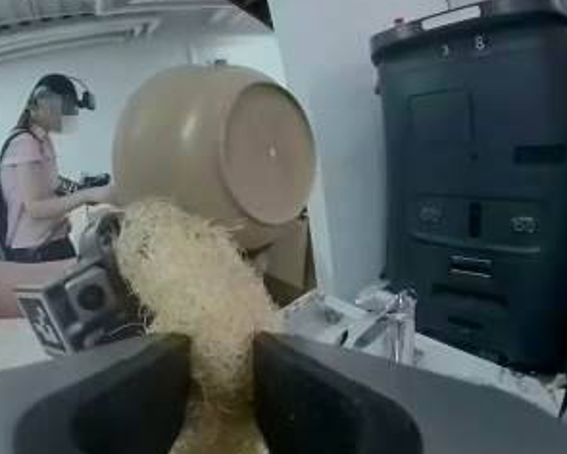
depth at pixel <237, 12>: 312.5 cm
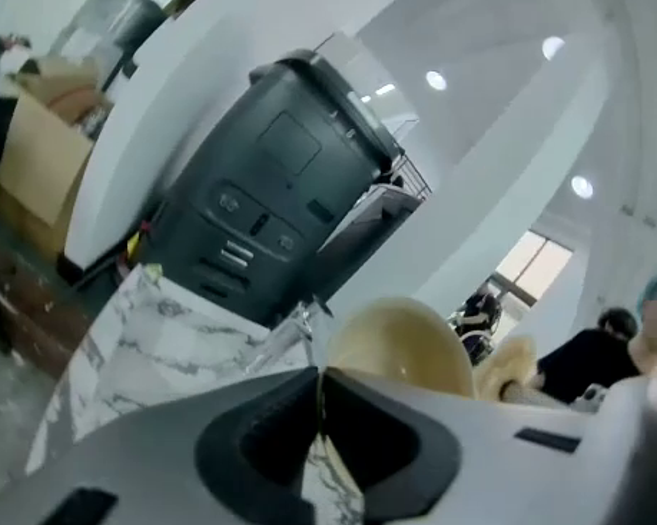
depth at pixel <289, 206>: 65.7 cm
